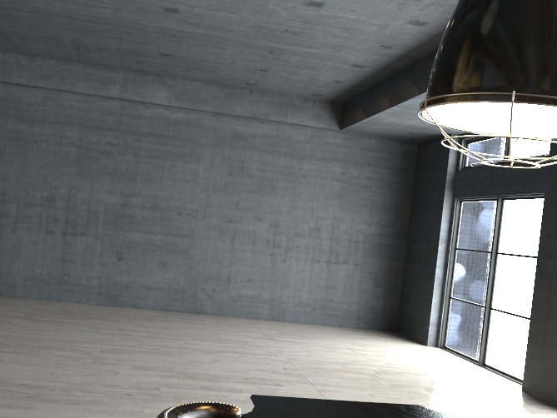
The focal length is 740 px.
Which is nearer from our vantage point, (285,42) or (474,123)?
(474,123)

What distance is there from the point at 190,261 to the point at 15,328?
14.2 feet

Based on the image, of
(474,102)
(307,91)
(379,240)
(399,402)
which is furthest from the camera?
(379,240)

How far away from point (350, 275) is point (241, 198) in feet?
8.63

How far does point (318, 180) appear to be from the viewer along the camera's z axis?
14.4 metres

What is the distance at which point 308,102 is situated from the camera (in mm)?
14211

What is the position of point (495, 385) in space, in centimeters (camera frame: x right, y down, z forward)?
(293, 238, 981)

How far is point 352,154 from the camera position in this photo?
14529mm

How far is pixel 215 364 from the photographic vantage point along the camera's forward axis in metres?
9.16

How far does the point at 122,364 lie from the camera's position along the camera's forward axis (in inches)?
336

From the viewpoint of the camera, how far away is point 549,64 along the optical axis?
208cm

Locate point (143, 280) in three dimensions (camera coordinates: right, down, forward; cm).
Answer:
(-252, 133, 1380)

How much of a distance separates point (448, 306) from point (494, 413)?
4.96 meters

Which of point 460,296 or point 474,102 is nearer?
point 474,102

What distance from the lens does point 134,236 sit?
13.8 m

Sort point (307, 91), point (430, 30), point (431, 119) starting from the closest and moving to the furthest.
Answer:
point (431, 119) < point (430, 30) < point (307, 91)

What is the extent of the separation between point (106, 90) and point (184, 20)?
4.25 metres

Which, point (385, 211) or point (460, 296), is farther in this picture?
point (385, 211)

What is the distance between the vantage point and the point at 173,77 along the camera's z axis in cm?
1371

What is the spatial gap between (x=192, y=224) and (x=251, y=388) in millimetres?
6341

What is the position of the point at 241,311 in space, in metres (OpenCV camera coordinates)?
(-0.72, 1.97, 14.12)

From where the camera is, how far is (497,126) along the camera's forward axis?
264 cm

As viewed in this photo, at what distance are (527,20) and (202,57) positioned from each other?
1002 cm
